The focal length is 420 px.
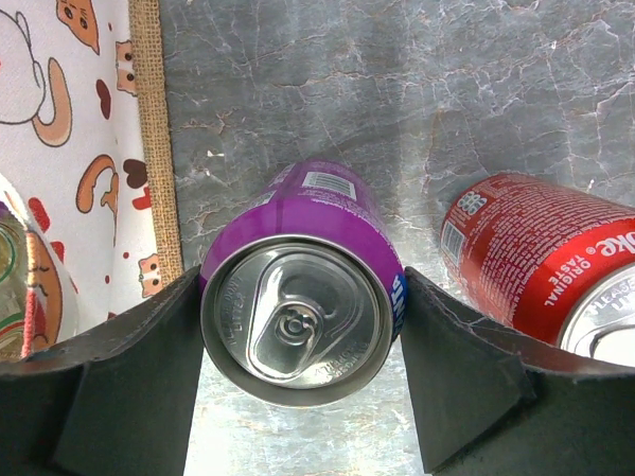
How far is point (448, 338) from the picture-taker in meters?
0.096

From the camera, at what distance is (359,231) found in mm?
115

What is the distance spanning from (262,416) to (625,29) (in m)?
0.283

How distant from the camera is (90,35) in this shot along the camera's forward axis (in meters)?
0.161

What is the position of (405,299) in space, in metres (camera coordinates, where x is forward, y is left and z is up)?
(0.130, -0.027, -0.019)

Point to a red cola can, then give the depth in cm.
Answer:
(542, 265), 12.3 cm

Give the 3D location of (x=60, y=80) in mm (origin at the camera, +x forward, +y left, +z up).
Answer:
(140, 89, 55)

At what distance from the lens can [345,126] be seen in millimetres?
209

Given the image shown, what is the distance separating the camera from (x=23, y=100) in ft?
0.402

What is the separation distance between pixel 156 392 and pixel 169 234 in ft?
0.480

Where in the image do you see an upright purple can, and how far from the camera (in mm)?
[298, 297], 112 mm

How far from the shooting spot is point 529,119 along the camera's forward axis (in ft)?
0.672

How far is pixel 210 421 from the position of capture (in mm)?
264

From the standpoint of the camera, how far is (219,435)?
26.7 centimetres

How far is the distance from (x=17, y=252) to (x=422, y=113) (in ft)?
0.712

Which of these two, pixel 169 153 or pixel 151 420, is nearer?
pixel 151 420

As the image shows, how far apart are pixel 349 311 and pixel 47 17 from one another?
5.49 inches

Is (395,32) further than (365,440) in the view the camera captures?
No

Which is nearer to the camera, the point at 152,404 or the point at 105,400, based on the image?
the point at 105,400
